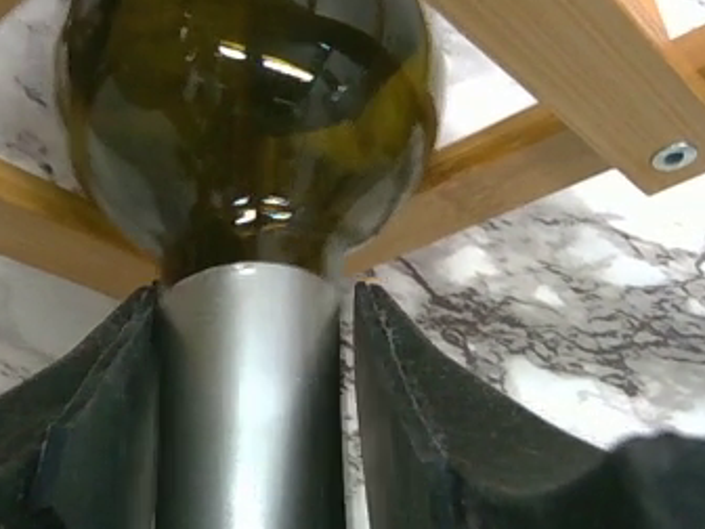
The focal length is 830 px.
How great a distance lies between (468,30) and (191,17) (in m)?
0.04

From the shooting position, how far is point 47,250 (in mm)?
162

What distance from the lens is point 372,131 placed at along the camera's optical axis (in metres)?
0.14

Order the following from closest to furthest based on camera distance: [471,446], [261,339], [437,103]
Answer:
[471,446] → [261,339] → [437,103]

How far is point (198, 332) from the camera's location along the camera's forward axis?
0.12m

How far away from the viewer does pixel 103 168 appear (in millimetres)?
135

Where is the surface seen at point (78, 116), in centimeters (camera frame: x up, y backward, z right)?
(2.5, -13.5, -4.7)

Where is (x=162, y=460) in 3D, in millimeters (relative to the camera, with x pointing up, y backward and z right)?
(-28, -119, -27)

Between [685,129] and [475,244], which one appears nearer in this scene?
[685,129]

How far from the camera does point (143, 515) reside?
0.12 meters

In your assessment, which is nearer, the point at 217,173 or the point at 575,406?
the point at 217,173

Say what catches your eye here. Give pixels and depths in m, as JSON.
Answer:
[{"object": "dark green wine bottle", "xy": [248, 89], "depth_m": 0.126}]

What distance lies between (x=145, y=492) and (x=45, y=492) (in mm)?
44

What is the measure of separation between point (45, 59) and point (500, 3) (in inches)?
7.42

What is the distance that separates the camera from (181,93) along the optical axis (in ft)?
0.41

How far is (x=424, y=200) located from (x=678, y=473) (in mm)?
137

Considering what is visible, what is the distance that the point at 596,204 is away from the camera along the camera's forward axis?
0.25 meters

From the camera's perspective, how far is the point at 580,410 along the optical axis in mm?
216
